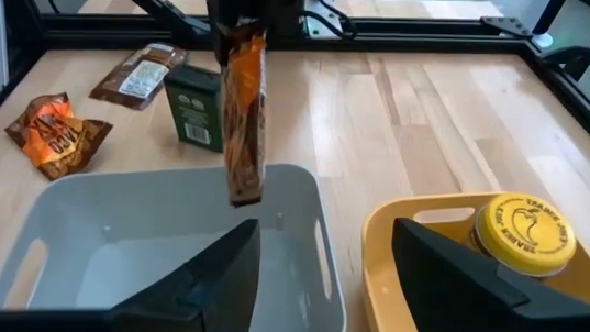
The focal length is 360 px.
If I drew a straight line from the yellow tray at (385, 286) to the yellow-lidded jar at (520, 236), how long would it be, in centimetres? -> about 12 cm
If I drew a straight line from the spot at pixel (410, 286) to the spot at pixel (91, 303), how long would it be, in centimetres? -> about 27 cm
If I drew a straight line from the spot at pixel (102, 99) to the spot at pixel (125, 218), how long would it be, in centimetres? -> about 22 cm
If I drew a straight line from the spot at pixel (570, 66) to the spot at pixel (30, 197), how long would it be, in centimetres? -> about 71 cm
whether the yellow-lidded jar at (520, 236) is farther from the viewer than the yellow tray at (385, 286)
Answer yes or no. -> no
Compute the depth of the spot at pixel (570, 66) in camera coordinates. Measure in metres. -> about 0.52 m
